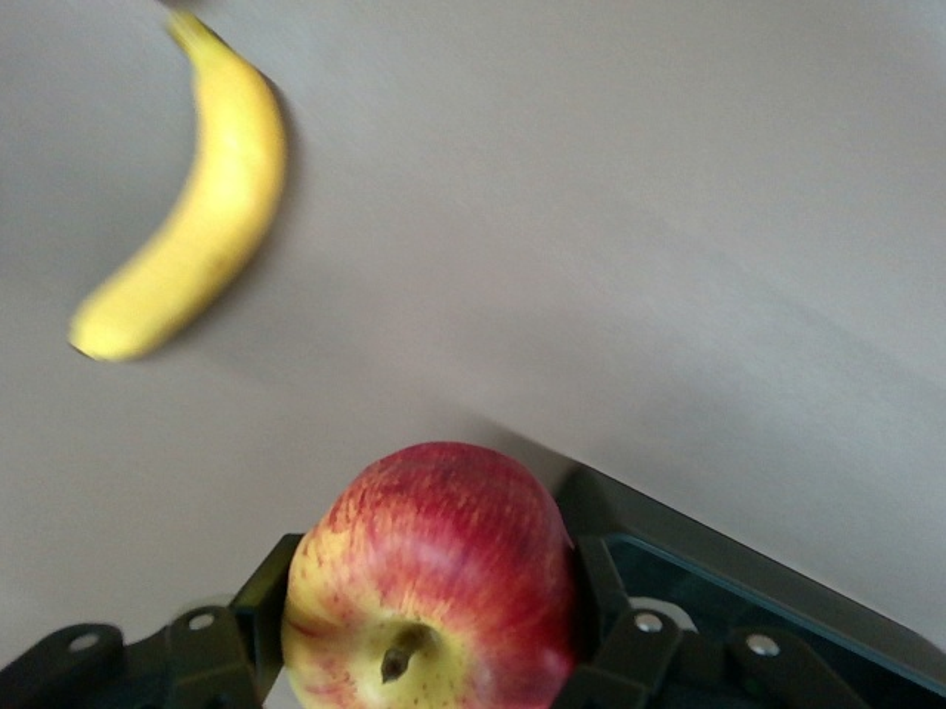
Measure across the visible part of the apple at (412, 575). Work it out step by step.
True size: about 6.4 cm
Endpoints: (288, 575), (574, 575)
Size in the image = 574 - 288 = 286 px
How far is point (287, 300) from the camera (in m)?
0.34
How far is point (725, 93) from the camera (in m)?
0.32
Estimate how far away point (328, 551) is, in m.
0.12
